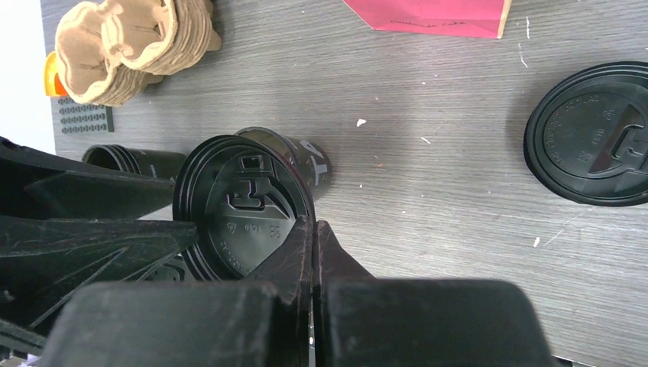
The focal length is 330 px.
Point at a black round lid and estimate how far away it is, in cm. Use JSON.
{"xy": [586, 135], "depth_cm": 22.1}
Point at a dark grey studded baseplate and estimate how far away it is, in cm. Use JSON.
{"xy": [84, 118], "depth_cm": 52.3}
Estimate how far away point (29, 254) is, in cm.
12.2
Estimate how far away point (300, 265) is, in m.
0.09
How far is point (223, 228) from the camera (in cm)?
18.3
